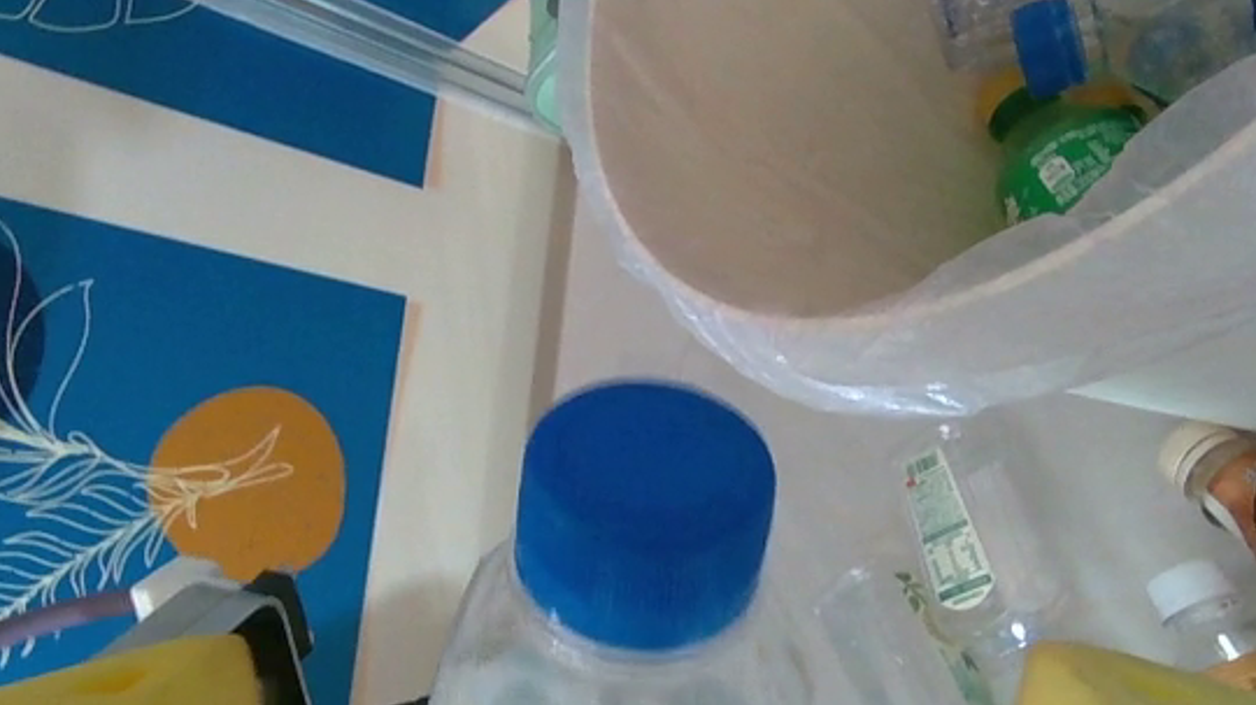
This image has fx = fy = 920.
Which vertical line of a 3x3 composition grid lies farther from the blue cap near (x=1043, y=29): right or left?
Left.
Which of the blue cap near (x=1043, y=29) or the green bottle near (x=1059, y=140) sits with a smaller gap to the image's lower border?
The green bottle.
